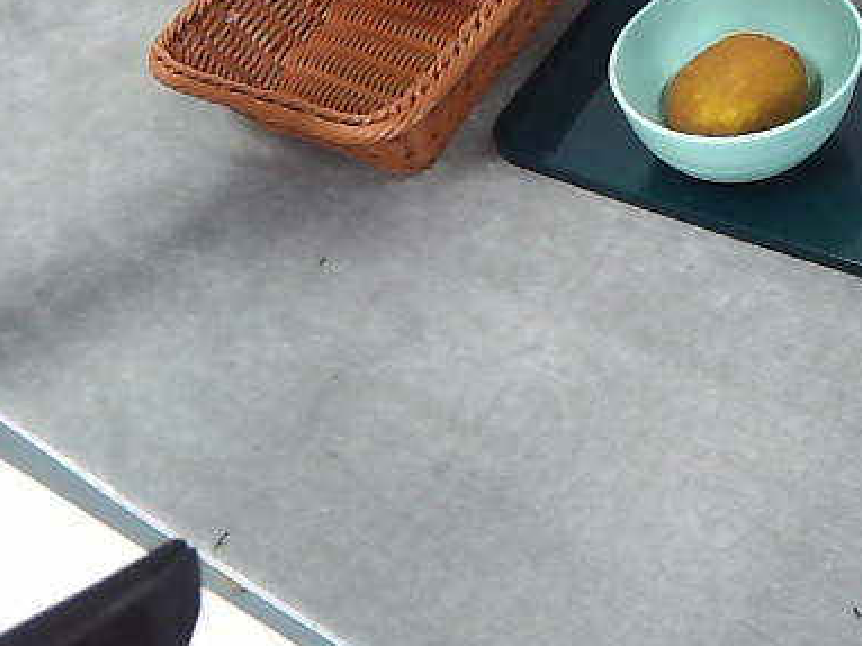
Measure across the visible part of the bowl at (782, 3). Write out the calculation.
Actual span: about 11.6 cm
Edges: (608, 75), (858, 75)
Span in the image = 858 - 608 = 250 px
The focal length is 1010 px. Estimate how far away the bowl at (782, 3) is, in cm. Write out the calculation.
Distance = focal length * actual span / span in the image = 1010 * 11.6 / 250 = 46.9 cm
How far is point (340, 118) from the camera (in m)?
0.509
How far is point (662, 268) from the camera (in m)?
0.492
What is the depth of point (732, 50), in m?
0.495
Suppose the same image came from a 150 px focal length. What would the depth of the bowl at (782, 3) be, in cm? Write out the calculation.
Distance = focal length * actual span / span in the image = 150 * 11.6 / 250 = 7.0 cm
